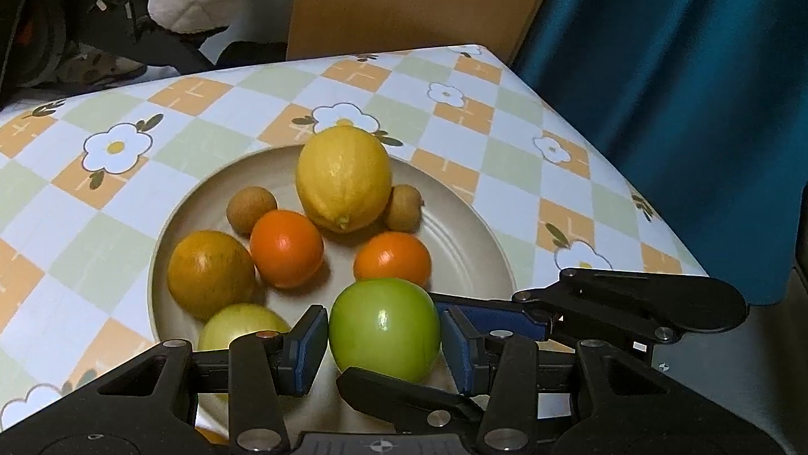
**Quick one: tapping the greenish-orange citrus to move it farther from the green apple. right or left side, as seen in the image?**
right

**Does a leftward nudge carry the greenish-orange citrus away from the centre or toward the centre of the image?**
away from the centre

